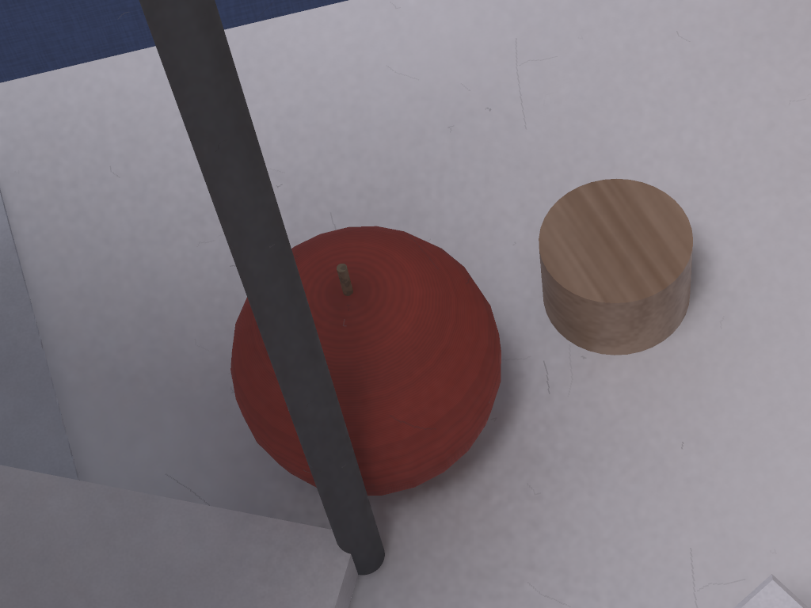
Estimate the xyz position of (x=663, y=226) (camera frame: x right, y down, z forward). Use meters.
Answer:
(0.070, -0.021, 0.425)

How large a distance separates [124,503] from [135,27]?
22.88 inches

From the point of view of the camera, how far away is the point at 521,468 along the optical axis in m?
0.420

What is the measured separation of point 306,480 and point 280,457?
1.0cm

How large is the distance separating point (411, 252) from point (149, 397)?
0.331 ft

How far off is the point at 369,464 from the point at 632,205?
10.9 cm

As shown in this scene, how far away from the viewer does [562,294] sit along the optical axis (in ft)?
1.385

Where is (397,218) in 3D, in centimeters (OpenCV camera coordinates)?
(-0.2, -2.6, 47.0)

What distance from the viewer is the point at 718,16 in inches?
19.67

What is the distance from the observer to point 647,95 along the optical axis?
48.5 centimetres

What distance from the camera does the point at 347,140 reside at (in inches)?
19.27

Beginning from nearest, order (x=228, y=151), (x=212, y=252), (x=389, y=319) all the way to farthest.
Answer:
(x=228, y=151) < (x=389, y=319) < (x=212, y=252)

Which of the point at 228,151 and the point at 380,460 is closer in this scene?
the point at 228,151

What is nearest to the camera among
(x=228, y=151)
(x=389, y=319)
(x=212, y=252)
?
(x=228, y=151)

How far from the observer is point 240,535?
0.402m

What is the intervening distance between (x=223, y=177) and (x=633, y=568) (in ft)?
0.599

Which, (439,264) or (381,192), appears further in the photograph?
(381,192)

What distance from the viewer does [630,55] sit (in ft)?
1.623

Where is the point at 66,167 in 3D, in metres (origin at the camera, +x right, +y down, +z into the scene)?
(-0.107, -0.043, 0.497)

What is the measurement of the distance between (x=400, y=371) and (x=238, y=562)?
0.225 ft

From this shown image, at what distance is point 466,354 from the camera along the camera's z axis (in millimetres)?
382

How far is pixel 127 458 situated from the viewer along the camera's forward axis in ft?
1.429
